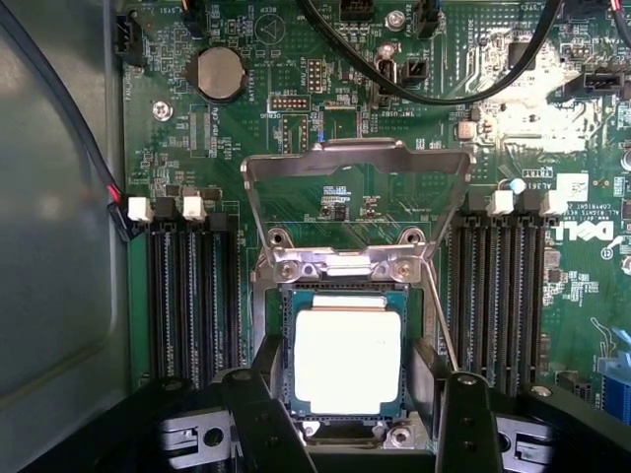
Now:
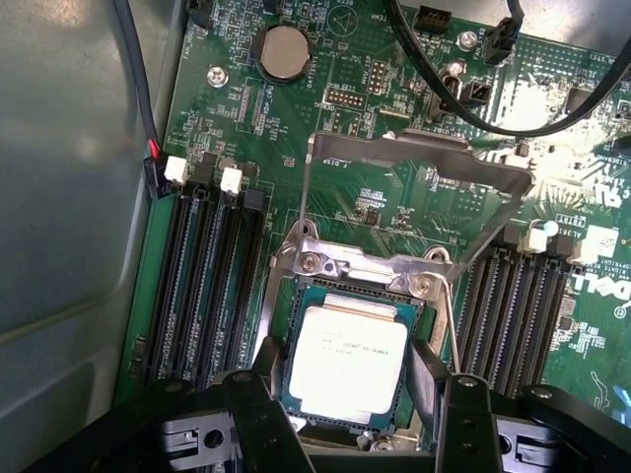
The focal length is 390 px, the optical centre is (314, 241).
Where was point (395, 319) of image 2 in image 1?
[387, 308]
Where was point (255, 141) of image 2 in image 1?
[212, 164]
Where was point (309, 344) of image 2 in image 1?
[304, 348]
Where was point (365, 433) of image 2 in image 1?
[378, 422]
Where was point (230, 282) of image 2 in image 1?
[217, 304]
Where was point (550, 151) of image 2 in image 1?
[502, 109]
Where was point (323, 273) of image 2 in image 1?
[304, 276]
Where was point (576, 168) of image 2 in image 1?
[531, 120]
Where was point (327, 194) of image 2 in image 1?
[292, 200]
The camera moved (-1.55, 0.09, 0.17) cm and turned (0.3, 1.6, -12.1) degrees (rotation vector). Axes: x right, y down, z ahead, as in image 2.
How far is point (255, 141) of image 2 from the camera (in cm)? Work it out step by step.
Same point in image 1: (212, 164)
Lens distortion: small
Without the rotation = (212, 164) rotated by (-0.3, -1.6, 12.1) degrees = (219, 145)
Disparity in x = 219 - 255 = -36 px
Pixels from centre = 219 - 314 = -95 px
Depth = (focal length · move right - pixels from centre · move ahead) / disparity = (390 · (-1.55) - (-95) · 0.17) / (-36) = (-604.5 - (-16.15)) / (-36) = -588.35 / (-36) = 16.3 cm
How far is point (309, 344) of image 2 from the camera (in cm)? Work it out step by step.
Same point in image 1: (304, 348)
Lens distortion: small
Without the rotation = (304, 348) rotated by (-0.3, -1.6, 12.1) degrees = (271, 345)
Disparity in x = 271 - 309 = -38 px
Pixels from centre = 271 - 314 = -43 px
Depth = (focal length · move right - pixels from centre · move ahead) / disparity = (390 · (-1.55) - (-43) · 0.17) / (-38) = (-604.5 - (-7.31)) / (-38) = -597.19 / (-38) = 15.7 cm
